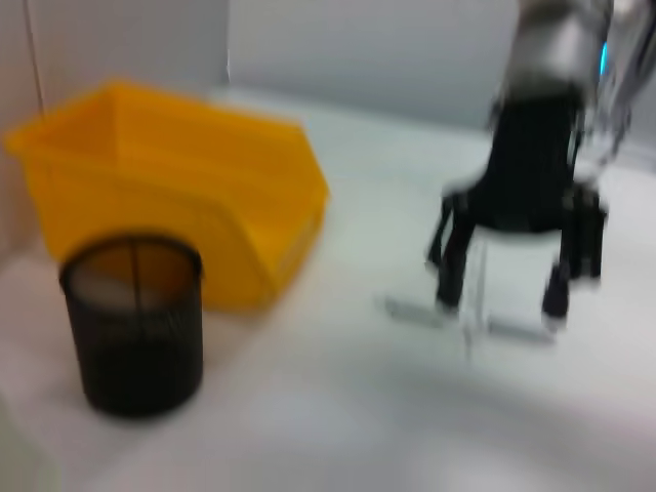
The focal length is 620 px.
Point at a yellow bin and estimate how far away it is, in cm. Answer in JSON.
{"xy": [135, 158], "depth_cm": 59.1}
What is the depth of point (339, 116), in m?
0.857
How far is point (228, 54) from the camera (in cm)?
89.1
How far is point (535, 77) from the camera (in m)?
0.356
